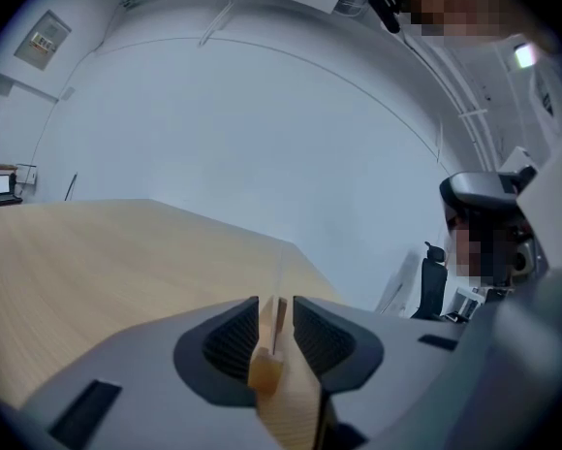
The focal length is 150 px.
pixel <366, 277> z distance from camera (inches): 45.5
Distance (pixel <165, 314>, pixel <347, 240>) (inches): 43.7
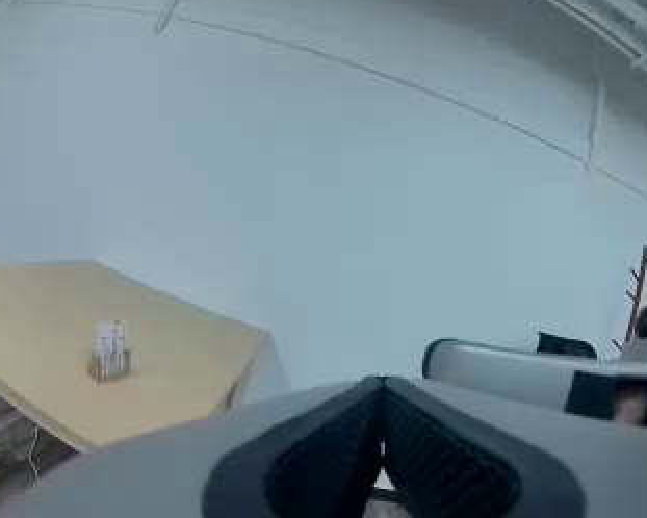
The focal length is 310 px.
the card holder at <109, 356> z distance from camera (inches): 27.1
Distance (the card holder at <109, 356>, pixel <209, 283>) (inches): 30.7
